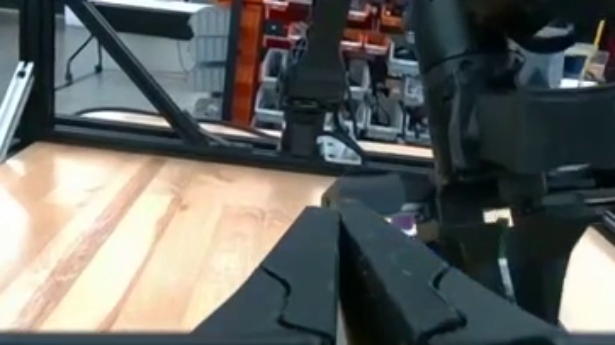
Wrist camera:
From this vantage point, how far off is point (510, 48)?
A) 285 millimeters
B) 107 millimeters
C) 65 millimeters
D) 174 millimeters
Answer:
A)
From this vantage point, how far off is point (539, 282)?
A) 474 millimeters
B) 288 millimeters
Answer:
B)
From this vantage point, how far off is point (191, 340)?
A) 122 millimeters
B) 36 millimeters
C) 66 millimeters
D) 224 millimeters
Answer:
B)
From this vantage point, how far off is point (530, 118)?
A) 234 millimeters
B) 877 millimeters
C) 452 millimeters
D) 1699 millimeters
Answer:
A)
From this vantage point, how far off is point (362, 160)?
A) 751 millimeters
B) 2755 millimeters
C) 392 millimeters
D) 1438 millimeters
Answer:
A)
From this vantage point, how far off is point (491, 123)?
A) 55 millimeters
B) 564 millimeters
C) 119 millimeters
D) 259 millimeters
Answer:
D)
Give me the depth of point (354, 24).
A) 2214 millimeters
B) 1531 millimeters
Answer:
A)
